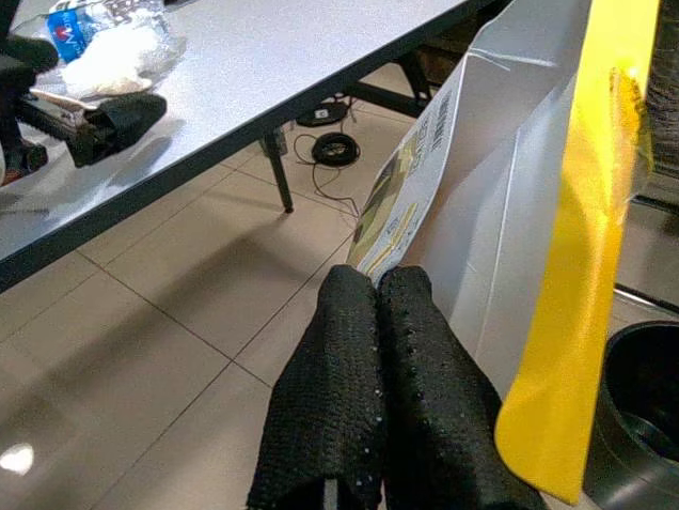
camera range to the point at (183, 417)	89cm
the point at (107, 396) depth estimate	93cm
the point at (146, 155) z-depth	26cm
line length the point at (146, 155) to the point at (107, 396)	86cm
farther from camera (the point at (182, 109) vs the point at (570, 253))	the point at (182, 109)
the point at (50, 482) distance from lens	84cm
